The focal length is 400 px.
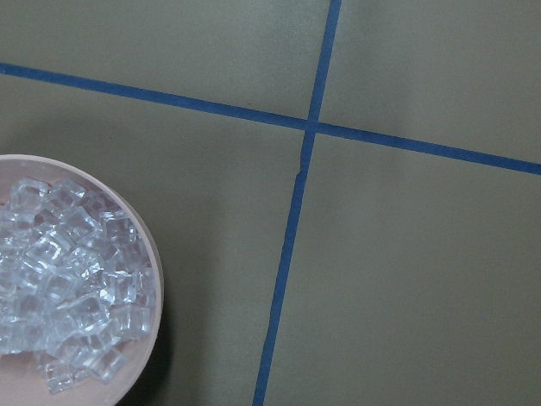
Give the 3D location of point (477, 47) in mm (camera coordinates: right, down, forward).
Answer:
(193, -145, 372)

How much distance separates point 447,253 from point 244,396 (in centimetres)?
23.3

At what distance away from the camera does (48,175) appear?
311 mm

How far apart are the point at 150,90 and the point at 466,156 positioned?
0.301 meters

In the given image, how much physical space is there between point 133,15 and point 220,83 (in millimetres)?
102

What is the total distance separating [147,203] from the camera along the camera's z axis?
0.372 metres

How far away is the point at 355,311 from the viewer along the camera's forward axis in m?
0.376

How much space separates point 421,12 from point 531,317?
0.305 m

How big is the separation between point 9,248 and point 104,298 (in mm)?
85

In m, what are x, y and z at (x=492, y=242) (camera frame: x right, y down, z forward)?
(0.208, 0.037, 0.375)

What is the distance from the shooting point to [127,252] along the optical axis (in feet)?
1.048

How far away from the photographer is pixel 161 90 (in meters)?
0.371

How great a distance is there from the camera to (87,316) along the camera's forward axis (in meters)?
0.316

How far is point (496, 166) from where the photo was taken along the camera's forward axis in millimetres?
374

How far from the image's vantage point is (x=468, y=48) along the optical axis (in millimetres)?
372

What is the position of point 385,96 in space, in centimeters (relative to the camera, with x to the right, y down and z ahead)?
(10.7, -9.9, 37.2)

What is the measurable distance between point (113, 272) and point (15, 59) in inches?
8.92

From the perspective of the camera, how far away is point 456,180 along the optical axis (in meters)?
0.374
